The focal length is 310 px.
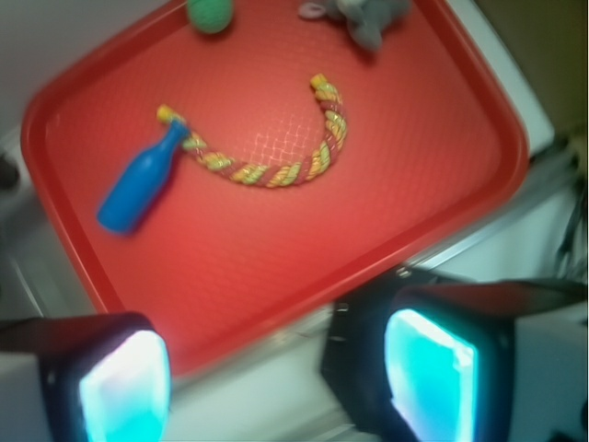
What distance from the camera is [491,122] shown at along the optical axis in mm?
258

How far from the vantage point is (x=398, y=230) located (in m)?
0.264

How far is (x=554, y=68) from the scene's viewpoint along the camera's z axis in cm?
22.9

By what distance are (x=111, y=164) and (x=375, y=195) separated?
244 mm

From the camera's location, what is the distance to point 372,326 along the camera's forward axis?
9.83 inches

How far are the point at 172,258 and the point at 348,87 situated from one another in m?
0.220

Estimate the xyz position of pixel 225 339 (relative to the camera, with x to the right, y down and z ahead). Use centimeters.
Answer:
(-4.8, 10.0, 26.6)

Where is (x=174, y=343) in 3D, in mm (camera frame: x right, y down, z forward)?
(-97, 108, 274)

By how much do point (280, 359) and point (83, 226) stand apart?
0.729 feet

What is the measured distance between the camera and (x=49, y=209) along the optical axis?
0.269 m

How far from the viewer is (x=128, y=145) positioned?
0.278 m

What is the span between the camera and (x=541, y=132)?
0.259 metres

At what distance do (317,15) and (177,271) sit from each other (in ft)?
0.869

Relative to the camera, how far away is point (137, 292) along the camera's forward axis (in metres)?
0.277

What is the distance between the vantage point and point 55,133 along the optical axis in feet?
0.924

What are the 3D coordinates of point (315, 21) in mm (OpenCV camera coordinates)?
(32, -186, 267)

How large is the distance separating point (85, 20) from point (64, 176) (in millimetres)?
144

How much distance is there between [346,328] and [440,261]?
10.0 cm
